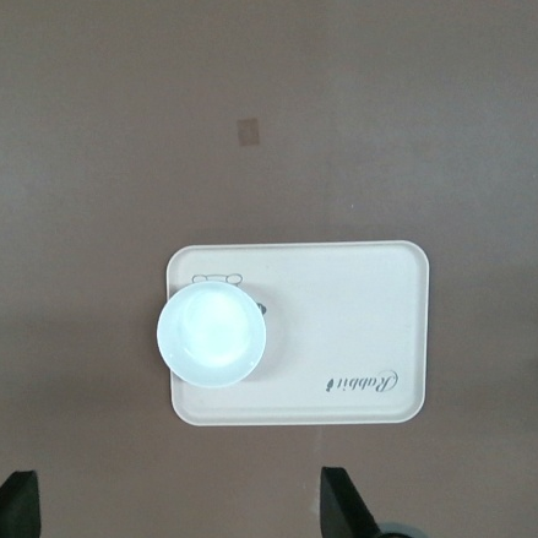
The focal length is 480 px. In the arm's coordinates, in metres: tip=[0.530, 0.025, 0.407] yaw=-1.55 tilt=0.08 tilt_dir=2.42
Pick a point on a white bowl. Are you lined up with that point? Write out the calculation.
White bowl: pixel (212, 324)
Spot straight below the gripper: (222, 302)
Offset right in the picture ~ -0.012 m
Offset up in the picture ~ -0.026 m
Picture right, in the arm's axes = (cos(yaw), sin(yaw)) = (cos(-1.55), sin(-1.55)) = (0.021, -1.000)
Picture up, in the arm's axes = (-sin(yaw), cos(yaw)) = (1.000, 0.021)
Move = offset right * picture right + offset up * picture up = -0.012 * (0.021, -1.000) + (-0.026) * (1.000, 0.021) = (-0.026, 0.011) m
Target = tip + move = (0.530, 0.025) + (-0.026, 0.011) = (0.504, 0.036) m
Length of the move = sqrt((-0.026)**2 + 0.011**2) = 0.028 m
Lined up (within 0.02 m)? 0.028 >= 0.02, so no
